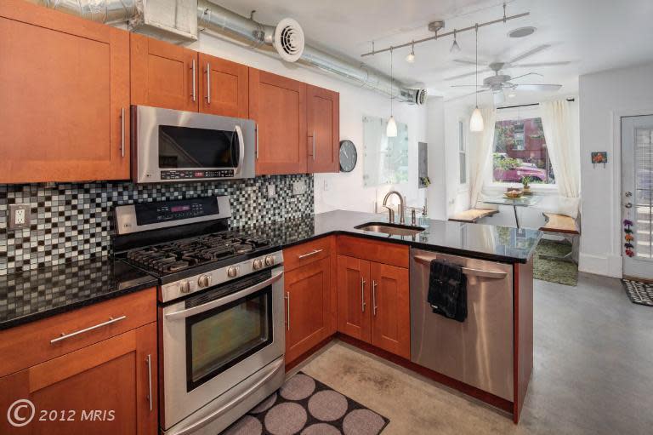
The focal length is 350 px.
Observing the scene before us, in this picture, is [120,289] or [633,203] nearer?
[120,289]

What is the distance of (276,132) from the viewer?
8.61 ft

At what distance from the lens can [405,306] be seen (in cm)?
238

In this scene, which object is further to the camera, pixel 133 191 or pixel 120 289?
pixel 133 191

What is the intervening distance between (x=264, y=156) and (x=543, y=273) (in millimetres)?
4020

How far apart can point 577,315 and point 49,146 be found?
420cm

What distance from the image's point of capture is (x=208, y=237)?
7.66 feet

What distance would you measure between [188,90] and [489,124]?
19.7ft

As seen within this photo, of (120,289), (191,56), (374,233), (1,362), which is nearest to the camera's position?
(1,362)

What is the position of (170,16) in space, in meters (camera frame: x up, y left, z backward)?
(1.16, 0.90, -2.01)

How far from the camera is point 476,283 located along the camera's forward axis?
2039 millimetres

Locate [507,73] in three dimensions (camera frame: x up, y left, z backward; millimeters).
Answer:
(1849, -2325, -4488)

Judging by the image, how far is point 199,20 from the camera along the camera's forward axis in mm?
2230

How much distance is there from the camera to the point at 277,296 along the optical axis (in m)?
2.16

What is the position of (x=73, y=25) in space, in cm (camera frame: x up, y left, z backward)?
(87, 114, -158)

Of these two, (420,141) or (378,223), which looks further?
(420,141)

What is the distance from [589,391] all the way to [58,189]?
132 inches

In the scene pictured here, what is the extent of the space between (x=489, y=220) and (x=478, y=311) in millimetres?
5367

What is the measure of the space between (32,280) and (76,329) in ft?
1.58

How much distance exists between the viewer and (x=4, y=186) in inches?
65.7

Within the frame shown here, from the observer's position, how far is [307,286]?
2496 mm

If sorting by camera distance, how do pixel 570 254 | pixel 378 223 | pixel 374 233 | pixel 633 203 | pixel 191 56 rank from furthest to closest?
pixel 570 254, pixel 633 203, pixel 378 223, pixel 374 233, pixel 191 56

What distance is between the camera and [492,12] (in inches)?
106
